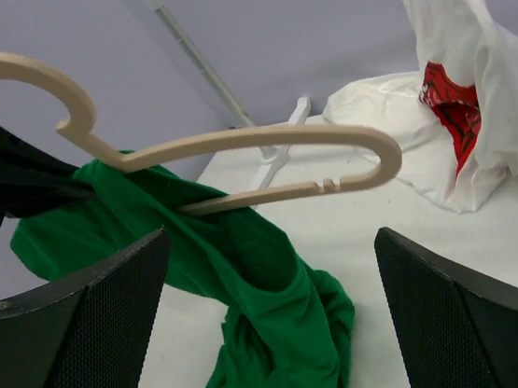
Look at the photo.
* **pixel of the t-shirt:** column 269, row 310
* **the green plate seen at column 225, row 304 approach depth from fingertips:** not in the image
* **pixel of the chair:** no chair visible
